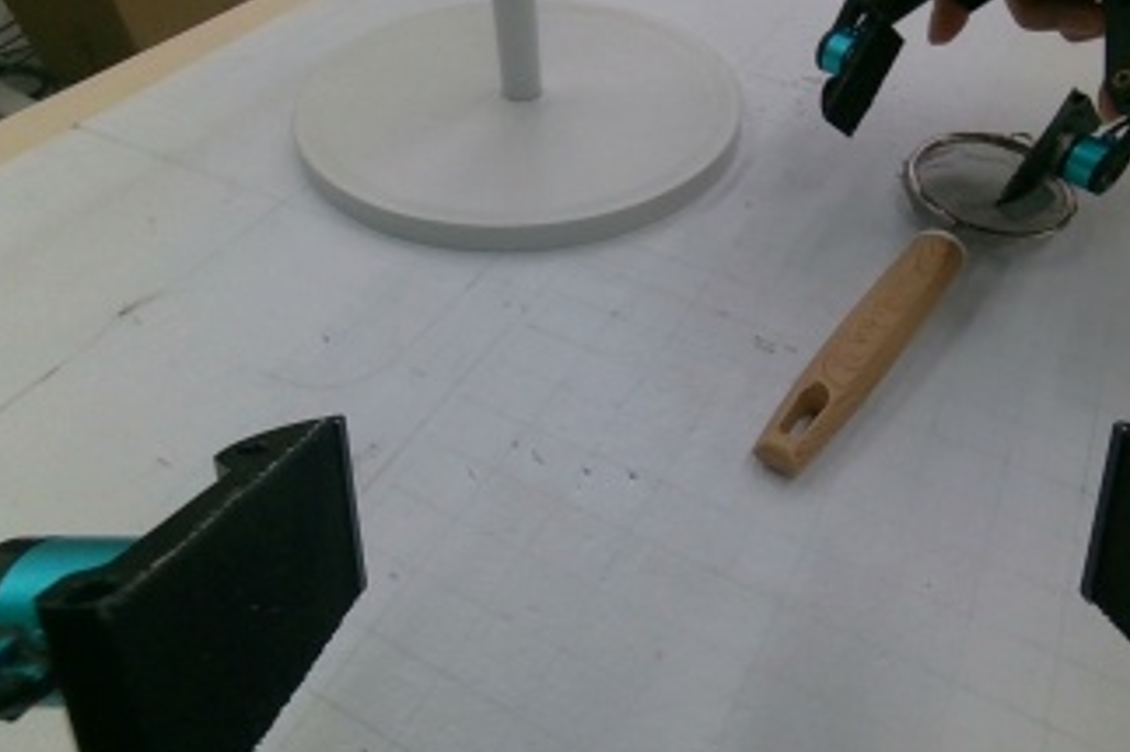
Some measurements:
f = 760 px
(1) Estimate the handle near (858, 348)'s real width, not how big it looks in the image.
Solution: Just about 2.2cm.
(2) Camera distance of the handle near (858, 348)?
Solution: Depth: 25.2cm.
